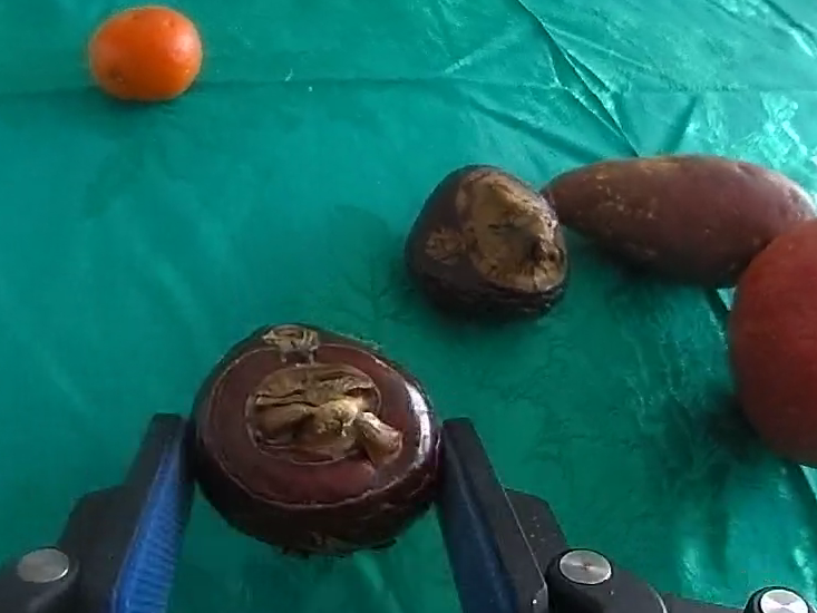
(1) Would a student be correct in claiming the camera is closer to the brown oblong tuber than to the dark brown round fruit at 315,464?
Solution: no
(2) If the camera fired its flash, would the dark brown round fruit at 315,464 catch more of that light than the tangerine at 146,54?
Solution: yes
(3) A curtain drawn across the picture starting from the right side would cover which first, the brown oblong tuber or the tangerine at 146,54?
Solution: the brown oblong tuber
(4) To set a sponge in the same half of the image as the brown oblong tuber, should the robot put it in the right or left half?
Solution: right
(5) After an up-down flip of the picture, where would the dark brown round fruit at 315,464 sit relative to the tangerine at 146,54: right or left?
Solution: right
